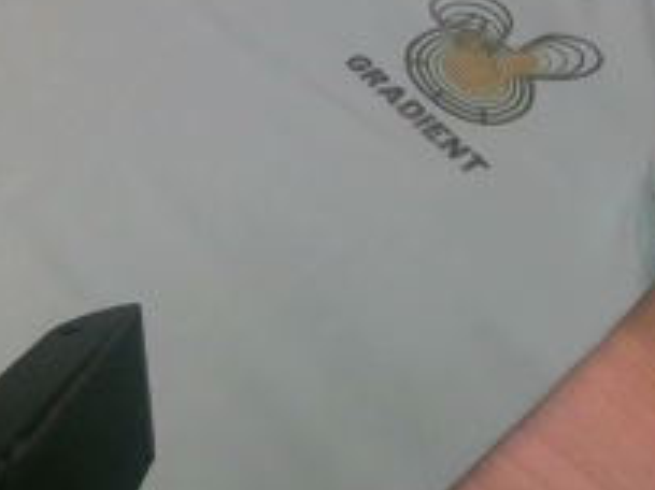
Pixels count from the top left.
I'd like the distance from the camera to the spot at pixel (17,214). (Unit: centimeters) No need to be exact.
22 cm.
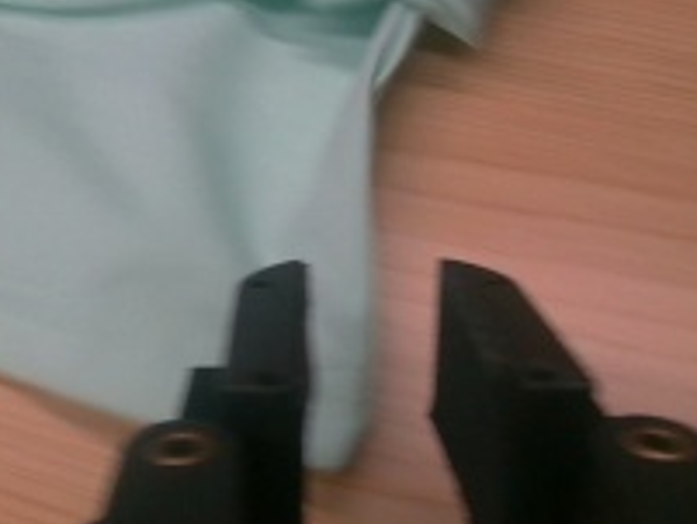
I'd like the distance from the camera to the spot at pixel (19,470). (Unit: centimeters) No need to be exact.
13 cm.
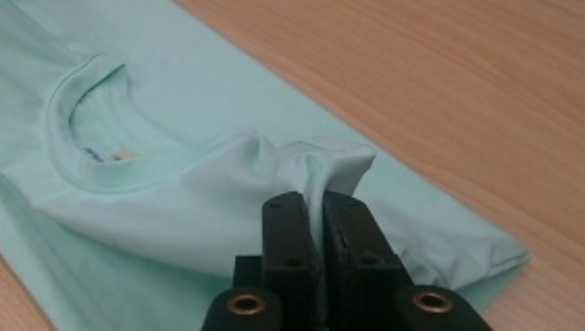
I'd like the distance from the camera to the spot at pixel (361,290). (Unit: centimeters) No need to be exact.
7 cm.
